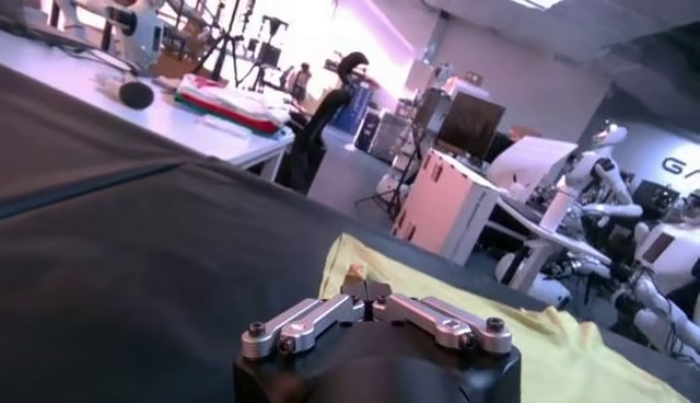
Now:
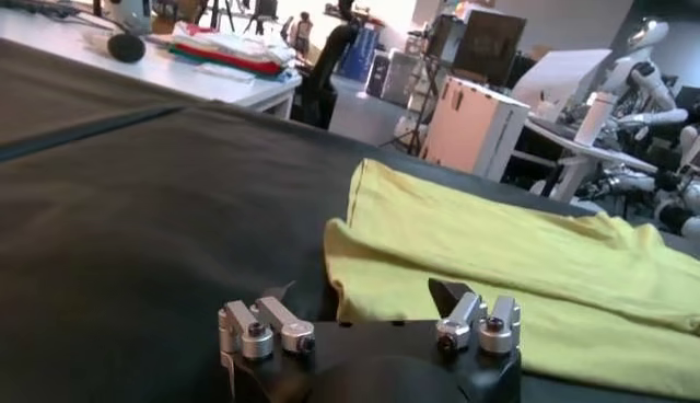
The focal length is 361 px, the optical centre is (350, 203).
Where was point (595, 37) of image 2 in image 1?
[568, 124]
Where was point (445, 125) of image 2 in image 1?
[424, 194]
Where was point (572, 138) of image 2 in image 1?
[538, 222]
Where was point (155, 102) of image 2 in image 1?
[159, 155]
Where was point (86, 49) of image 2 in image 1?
[98, 90]
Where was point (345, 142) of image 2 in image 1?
[326, 213]
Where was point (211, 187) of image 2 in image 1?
[201, 253]
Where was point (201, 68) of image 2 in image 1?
[203, 120]
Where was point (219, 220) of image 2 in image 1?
[205, 288]
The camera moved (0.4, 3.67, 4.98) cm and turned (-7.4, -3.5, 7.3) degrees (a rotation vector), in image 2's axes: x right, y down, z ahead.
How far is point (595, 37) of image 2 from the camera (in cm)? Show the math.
Same point in image 1: (568, 124)
Lens distortion: small
Corrected for the turn = (568, 124) rotated by (7.4, 3.5, -7.3) degrees = (594, 38)
Parallax in x = 594 - 595 = -1 px, too small to triangulate
Depth ≈ 675.9 cm
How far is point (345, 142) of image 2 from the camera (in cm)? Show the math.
Same point in image 1: (326, 213)
Lens distortion: small
Corrected for the turn = (326, 213) rotated by (7.4, 3.5, -7.3) degrees = (346, 168)
Parallax in y = 168 - 142 = 26 px
Pixels from centre = 168 - 203 = -35 px
Depth = (focal length × move down - pixels from centre × move ahead) / parallax = (361 × 3.67 - (-35) × 4.98) / 26 = (1324.87 - (-174.3)) / 26 = 1499.17 / 26 = 57.7 cm
